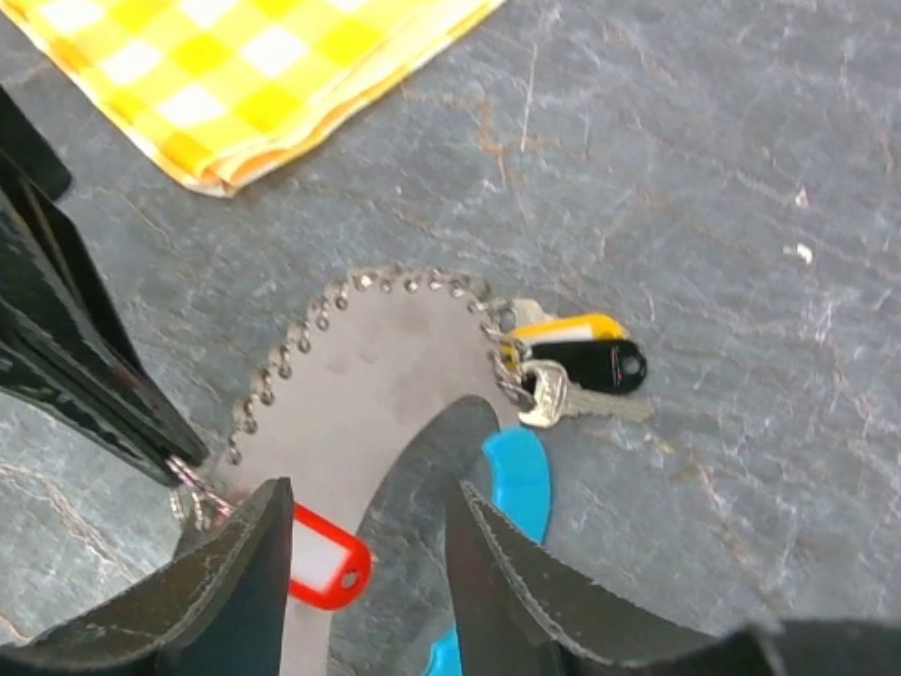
1. how far sideways is the red-tagged key at <331, 558> from the tool tip
1.1 centimeters left.
2. If we only count the gripper's forward direction, how far is the red-tagged key at <331, 558> from the fingertips?
1.4 centimeters.
